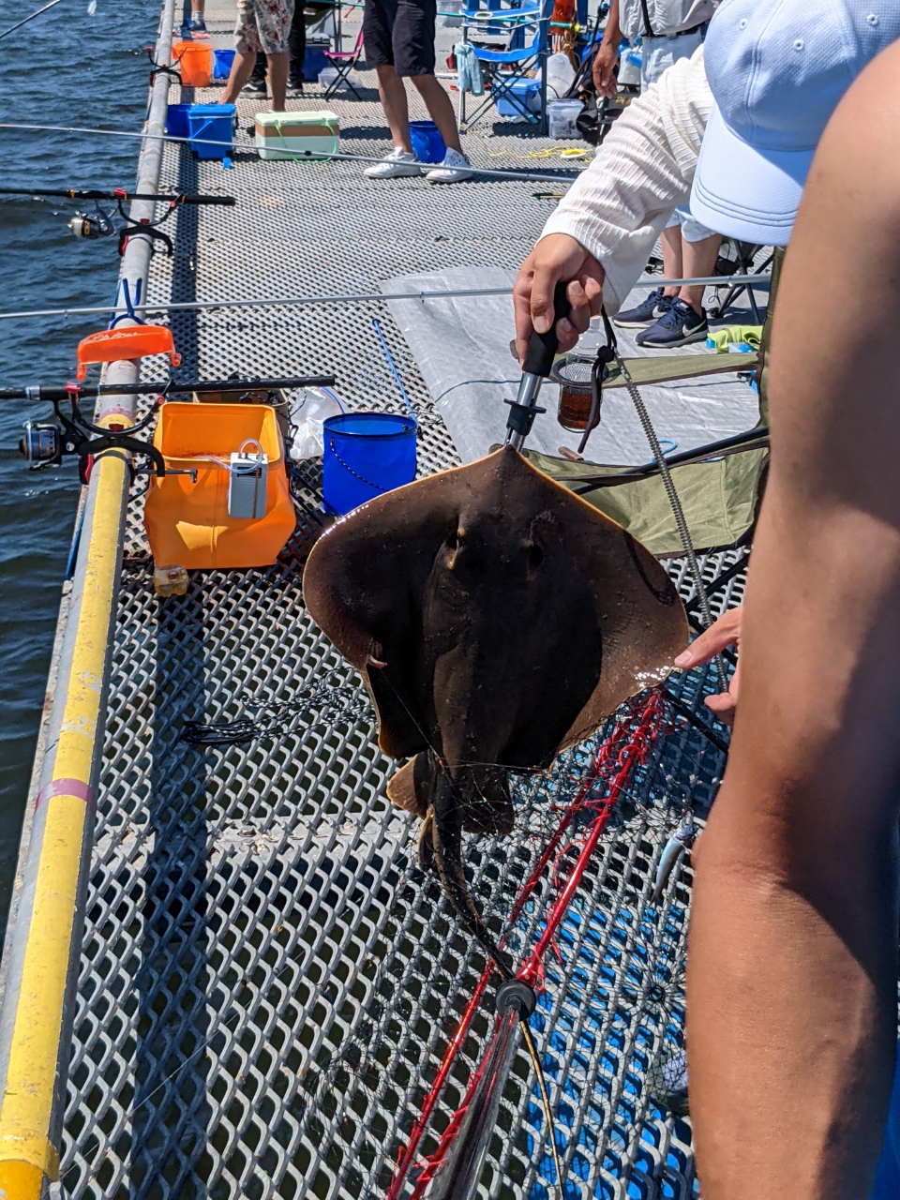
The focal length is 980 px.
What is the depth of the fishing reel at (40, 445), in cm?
354.5
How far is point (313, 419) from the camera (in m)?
4.473
